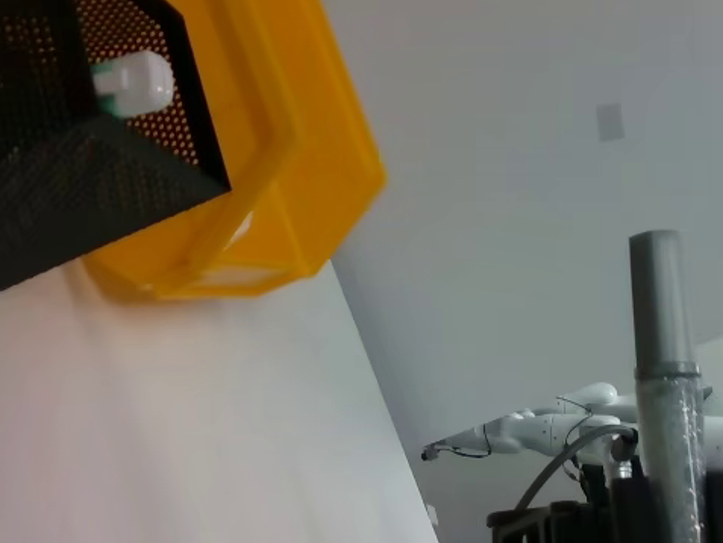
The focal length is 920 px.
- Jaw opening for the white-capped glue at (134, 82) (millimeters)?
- around 20 millimeters
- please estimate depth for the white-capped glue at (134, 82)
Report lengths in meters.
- around 0.25 meters
